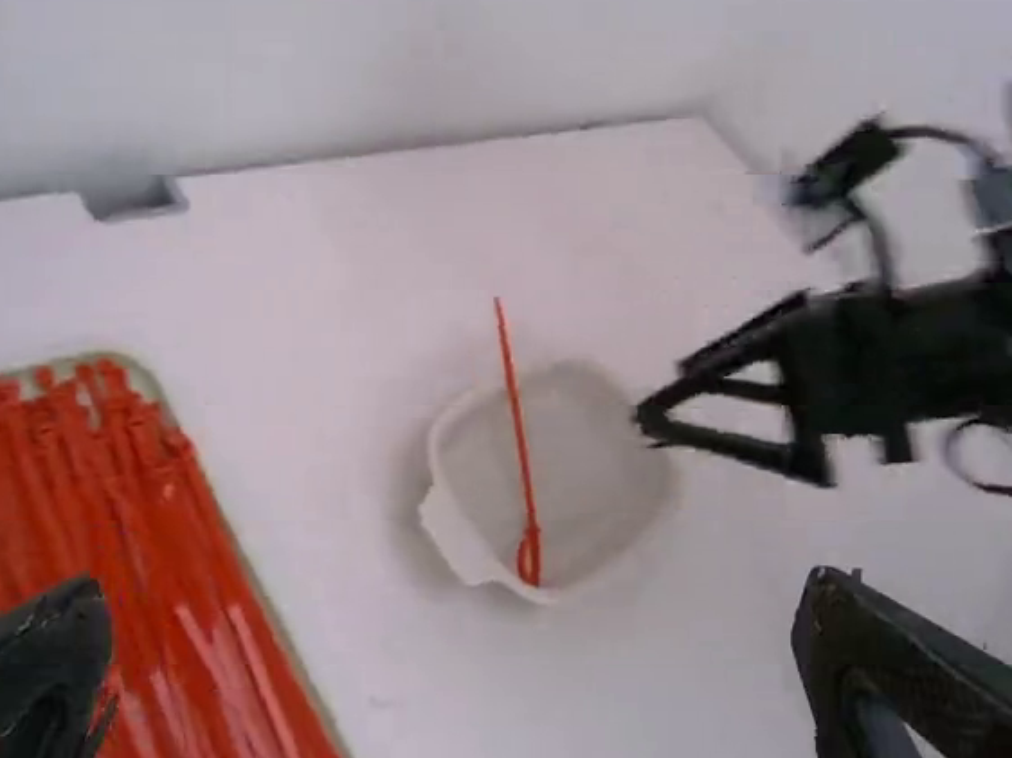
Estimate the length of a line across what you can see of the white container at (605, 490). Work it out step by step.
Physical size ≈ 14.2 cm
Edge pixels: (492, 387), (592, 580)
Apparent size = √((592 − 492)² + (580 − 387)²) = 217 px
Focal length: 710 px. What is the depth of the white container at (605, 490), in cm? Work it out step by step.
Distance = focal length × physical size / apparent size = 710 × 14.2 / 217 = 46.5 cm
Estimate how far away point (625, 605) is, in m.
0.47
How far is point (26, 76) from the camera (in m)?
0.41
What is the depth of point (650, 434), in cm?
31.1
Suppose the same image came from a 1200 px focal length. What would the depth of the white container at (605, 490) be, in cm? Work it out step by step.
Distance = focal length × physical size / apparent size = 1200 × 14.2 / 217 = 78.5 cm
